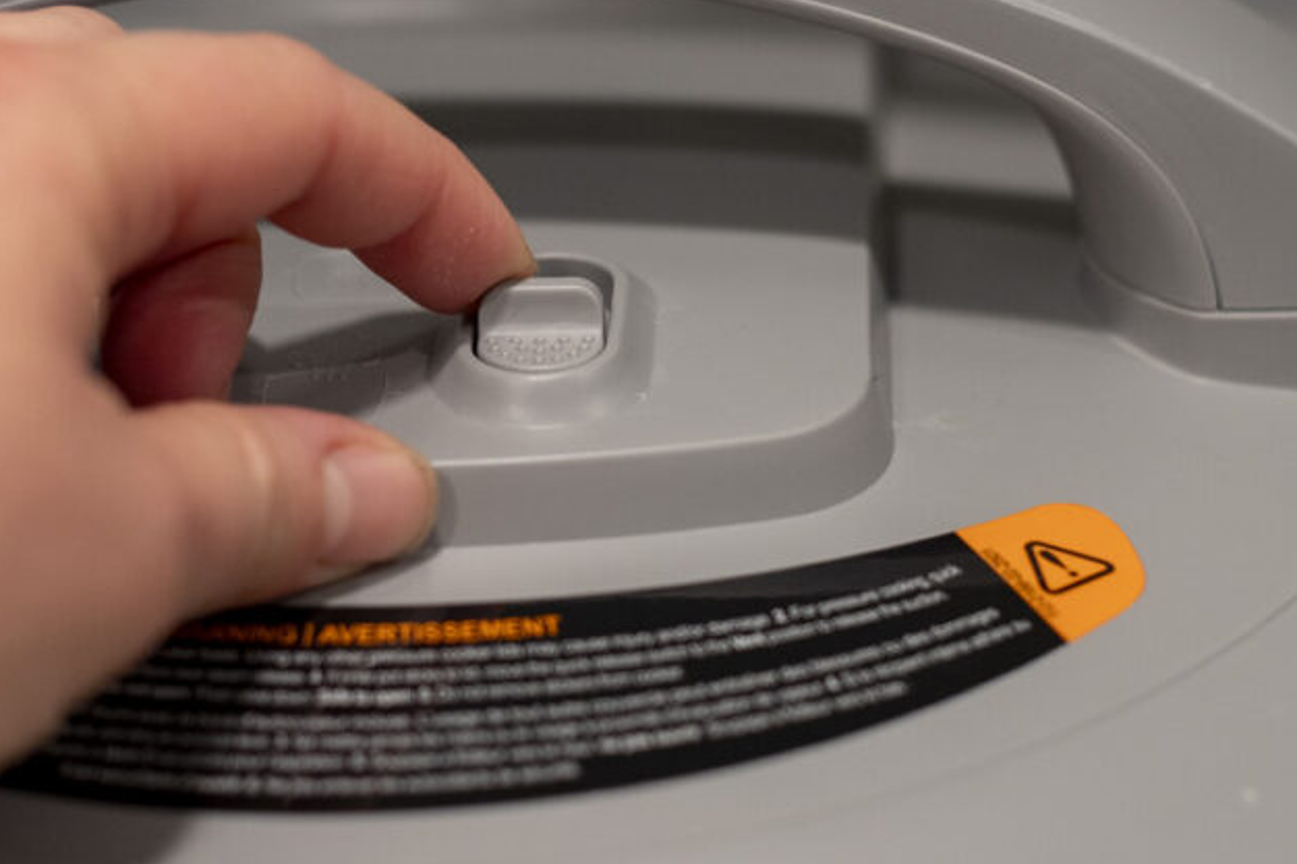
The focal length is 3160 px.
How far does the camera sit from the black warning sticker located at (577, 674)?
325 millimeters

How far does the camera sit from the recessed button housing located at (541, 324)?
354 millimeters

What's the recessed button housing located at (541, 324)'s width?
14 millimeters

